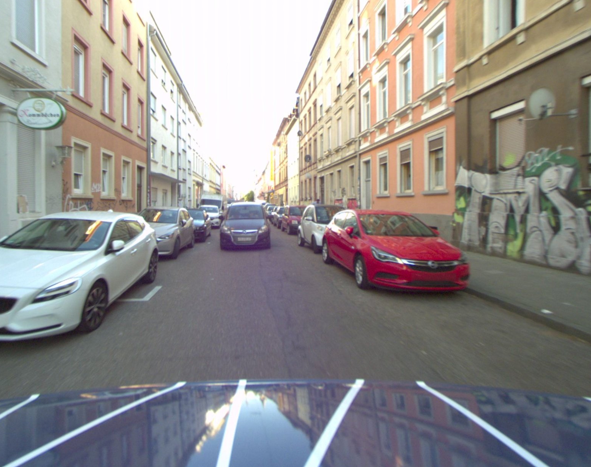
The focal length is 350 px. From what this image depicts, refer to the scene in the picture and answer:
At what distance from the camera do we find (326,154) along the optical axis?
85.8 ft

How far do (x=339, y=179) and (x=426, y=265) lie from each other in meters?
18.7

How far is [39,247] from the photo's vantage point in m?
5.04

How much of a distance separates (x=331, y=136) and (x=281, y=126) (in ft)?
104

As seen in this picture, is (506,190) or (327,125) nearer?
(506,190)

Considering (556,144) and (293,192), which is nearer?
(556,144)

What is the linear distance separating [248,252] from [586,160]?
331 inches

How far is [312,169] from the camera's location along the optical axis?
108ft

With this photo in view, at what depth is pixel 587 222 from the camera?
23.8 ft

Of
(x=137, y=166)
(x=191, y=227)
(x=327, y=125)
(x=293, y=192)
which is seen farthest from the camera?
(x=293, y=192)

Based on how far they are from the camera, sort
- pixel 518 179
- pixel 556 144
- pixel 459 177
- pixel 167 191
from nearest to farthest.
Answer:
pixel 556 144 < pixel 518 179 < pixel 459 177 < pixel 167 191

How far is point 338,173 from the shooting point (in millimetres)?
24199

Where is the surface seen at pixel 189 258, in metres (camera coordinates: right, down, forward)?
(-3.40, 0.77, 10.54)

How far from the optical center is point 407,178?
48.6 ft

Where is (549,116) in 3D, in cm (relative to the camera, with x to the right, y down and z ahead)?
(476, -227, 732)

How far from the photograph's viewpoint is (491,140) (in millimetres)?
9610

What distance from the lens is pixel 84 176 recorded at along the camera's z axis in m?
11.1

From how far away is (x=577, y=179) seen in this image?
24.4 ft

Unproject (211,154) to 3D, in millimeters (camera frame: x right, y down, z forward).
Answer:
(-13757, -12561, 53010)

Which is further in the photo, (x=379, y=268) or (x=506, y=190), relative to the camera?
(x=506, y=190)

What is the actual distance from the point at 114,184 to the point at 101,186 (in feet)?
3.91

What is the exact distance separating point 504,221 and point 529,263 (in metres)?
1.17

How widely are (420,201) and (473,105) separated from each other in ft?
13.0
